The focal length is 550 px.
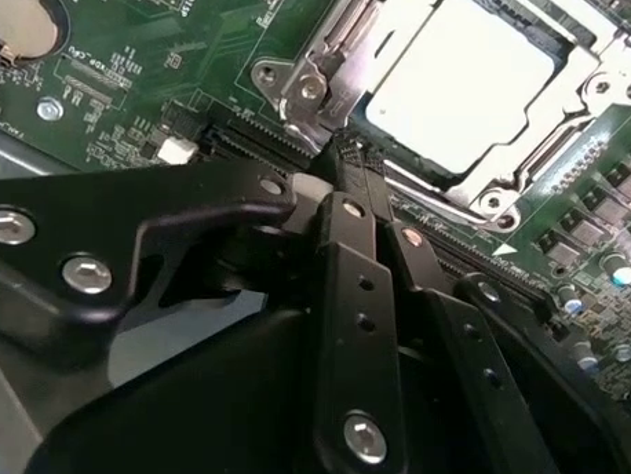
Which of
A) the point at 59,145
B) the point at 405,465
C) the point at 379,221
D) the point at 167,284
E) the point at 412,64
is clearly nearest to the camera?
the point at 405,465

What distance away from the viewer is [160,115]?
0.168m

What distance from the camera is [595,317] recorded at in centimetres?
21.1

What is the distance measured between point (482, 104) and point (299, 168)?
0.190ft

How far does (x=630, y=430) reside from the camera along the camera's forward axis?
92mm

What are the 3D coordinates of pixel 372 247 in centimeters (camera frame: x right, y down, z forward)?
(1.1, 0.2, 10.9)

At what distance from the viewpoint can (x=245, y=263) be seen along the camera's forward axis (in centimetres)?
10.8

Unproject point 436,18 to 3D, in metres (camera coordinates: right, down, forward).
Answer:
(0.032, -0.057, 0.140)

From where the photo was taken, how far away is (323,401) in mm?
66

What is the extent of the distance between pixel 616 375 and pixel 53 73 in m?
0.239

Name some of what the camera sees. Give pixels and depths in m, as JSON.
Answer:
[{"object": "cpu cover", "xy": [587, 53], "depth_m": 0.146}]

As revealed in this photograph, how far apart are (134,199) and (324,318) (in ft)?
0.118

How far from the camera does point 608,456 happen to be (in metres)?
0.086

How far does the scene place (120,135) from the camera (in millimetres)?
172

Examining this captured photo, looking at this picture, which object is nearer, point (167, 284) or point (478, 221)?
point (167, 284)

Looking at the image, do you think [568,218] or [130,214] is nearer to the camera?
[130,214]

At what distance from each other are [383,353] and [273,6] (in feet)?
0.355

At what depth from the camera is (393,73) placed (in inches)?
5.93
